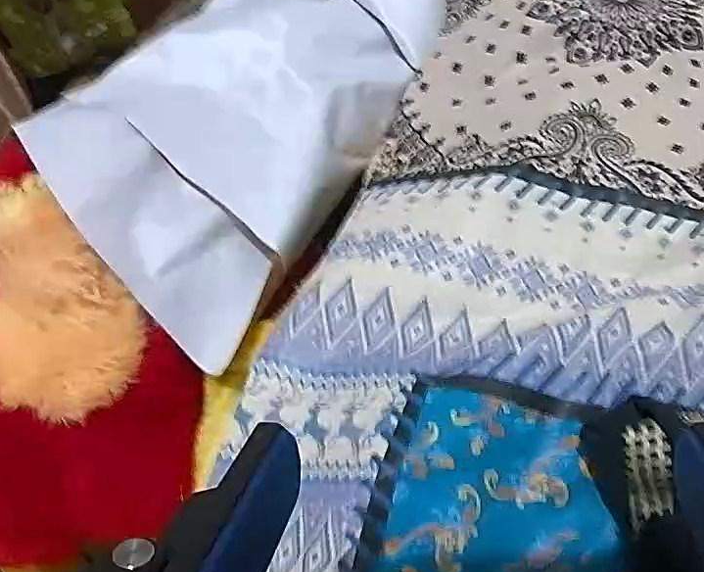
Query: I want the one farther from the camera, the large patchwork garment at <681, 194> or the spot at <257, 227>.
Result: The spot at <257, 227>
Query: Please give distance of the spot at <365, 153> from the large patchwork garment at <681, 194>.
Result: 175 millimeters
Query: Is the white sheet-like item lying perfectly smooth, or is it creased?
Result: It is creased, with visible folds across it.
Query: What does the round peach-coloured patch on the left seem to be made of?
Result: It seems to be made of fluffy faux fur or plush fabric.
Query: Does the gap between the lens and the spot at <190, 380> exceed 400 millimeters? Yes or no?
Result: No
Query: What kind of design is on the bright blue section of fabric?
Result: Tan or orange scrolling swirls
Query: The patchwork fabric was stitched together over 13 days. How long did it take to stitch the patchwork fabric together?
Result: 13 days
